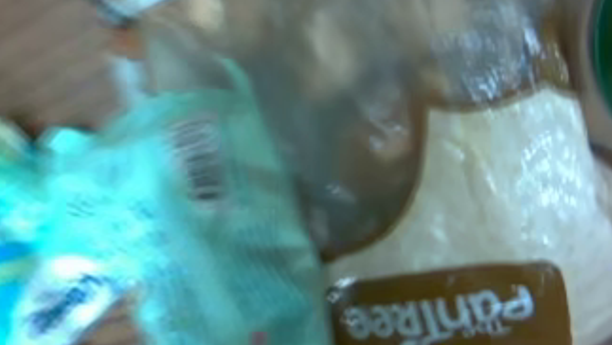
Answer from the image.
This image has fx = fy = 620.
Checking: how far is the spot at pixel (x=262, y=236) from my camera right now? Roughly is fine. Tell me briefly.
About 174 mm from the camera.
Is distance camera to the spot at pixel (x=300, y=181) smaller than 400 mm? (Y/N)
Y
In three-dimensional space, how far apart are the spot at pixel (x=584, y=226) and the spot at pixel (x=262, y=236)? Roughly is fine. Tell me briefly.
About 82 mm apart.
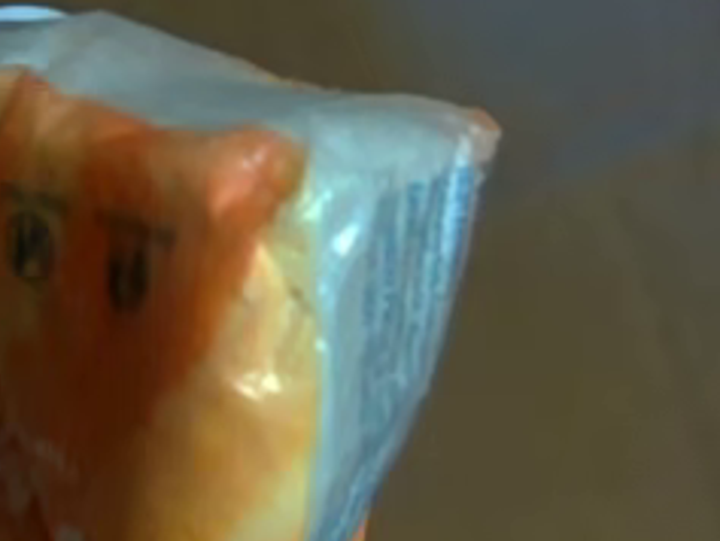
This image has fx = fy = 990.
Checking: how far is the spot at pixel (x=560, y=451) from my camera right now? Roughly is fine. Tell me briefly.
About 269 mm from the camera.
Is distance camera to the spot at pixel (x=205, y=281) smaller than 90 mm? (Y/N)
Y
In three-dimensional space, how far apart are the spot at pixel (x=205, y=281) and the spot at pixel (x=198, y=153)? Roughly is fine. Tell me briefly.
About 9 mm apart.
